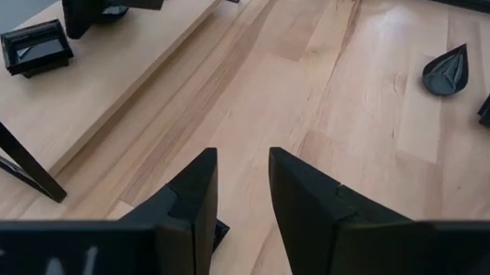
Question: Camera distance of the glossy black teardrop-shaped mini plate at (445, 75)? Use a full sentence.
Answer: The camera sees the glossy black teardrop-shaped mini plate at (445, 75) at a depth of 38 centimetres.

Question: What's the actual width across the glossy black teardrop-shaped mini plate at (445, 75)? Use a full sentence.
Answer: The true width of the glossy black teardrop-shaped mini plate at (445, 75) is 6 centimetres.

